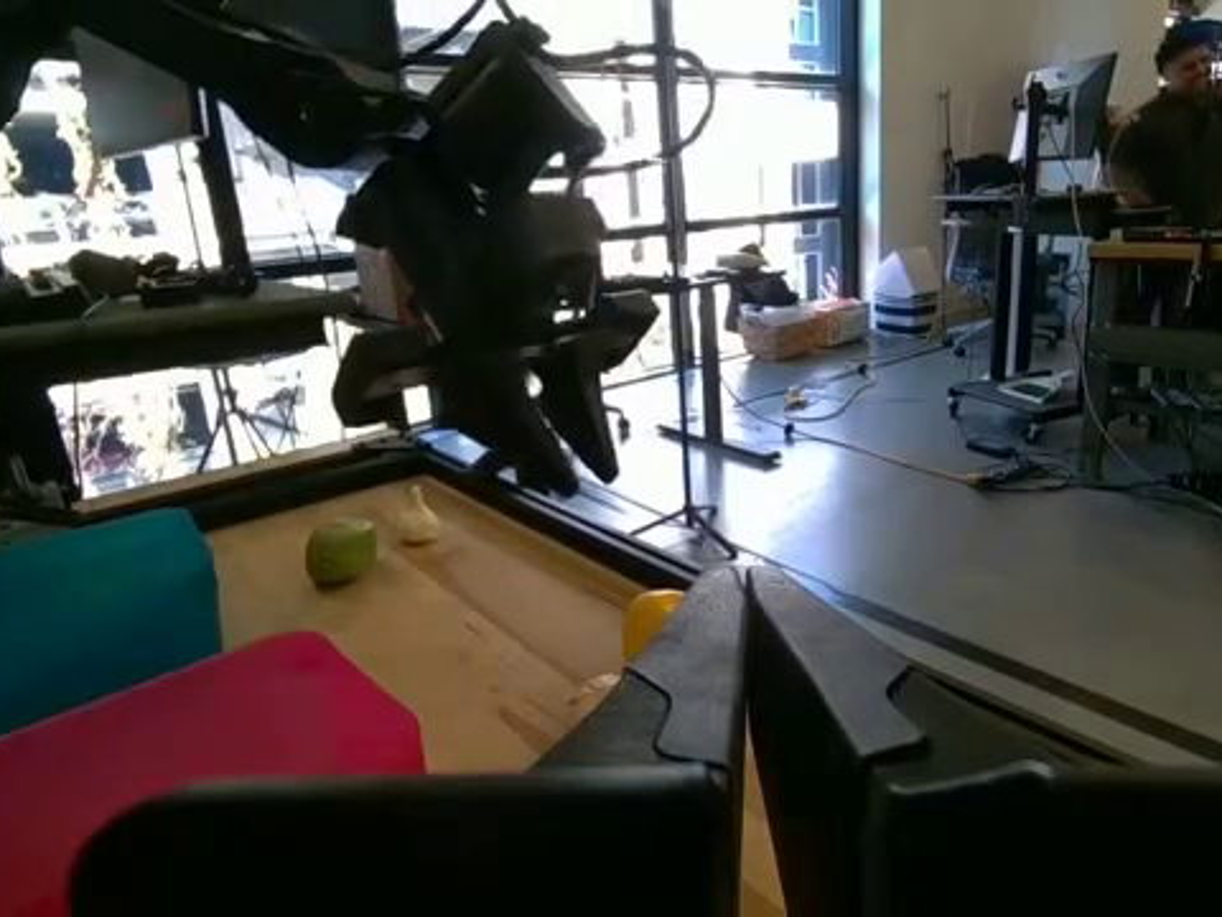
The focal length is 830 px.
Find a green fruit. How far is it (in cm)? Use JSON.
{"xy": [342, 548], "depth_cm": 56.4}
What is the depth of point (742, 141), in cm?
424.4
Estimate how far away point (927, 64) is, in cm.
444.5
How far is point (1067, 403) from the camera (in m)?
3.280
